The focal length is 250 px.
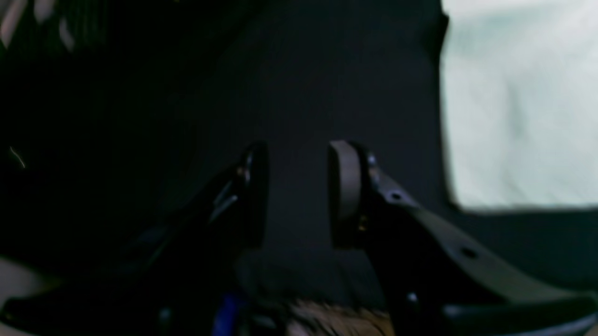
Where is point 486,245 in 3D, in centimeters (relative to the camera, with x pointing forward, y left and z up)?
(20.6, -14.9, -6.1)

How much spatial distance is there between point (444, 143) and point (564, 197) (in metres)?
0.097

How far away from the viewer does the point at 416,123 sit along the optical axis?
0.835 ft

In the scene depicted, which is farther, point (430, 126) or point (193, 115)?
point (193, 115)

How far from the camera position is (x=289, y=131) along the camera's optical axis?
299 millimetres

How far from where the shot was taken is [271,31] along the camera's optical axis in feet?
1.184

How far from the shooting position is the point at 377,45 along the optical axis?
29.8 centimetres

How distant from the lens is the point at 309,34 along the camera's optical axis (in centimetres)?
33.6

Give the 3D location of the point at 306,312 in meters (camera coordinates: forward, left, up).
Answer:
(0.231, -0.003, -0.130)

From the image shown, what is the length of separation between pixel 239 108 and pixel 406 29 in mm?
224

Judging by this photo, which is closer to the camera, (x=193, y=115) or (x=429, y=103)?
(x=429, y=103)

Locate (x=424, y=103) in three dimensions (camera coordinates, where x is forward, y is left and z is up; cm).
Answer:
(25.9, -12.3, 6.9)

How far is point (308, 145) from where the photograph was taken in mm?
286

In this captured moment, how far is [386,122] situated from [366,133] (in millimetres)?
23

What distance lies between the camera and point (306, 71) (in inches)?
12.58

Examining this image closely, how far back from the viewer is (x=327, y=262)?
24.1cm

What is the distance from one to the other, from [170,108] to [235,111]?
11.9cm

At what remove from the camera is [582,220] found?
0.190 m

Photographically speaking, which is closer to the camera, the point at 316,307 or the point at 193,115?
the point at 316,307

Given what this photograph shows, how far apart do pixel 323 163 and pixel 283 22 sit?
22.4 centimetres

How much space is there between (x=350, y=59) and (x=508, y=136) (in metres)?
0.180
